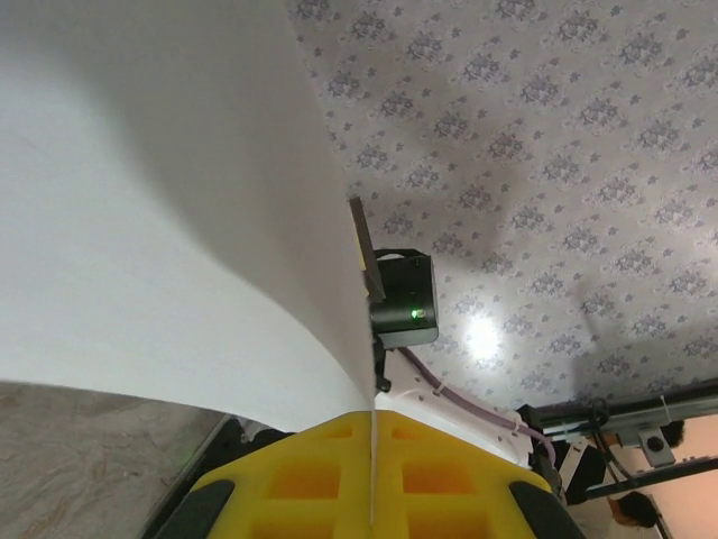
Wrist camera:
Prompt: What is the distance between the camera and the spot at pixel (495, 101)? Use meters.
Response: 0.635 meters.

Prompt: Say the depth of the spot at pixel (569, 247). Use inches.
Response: 27.0 inches.

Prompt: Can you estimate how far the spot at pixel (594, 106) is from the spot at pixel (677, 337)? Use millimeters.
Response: 394 millimeters.

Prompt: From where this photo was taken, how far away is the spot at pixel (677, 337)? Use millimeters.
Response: 702 millimeters.

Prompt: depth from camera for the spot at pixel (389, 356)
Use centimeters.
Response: 41.4 centimeters.

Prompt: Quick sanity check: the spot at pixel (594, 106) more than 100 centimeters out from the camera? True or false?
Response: False.

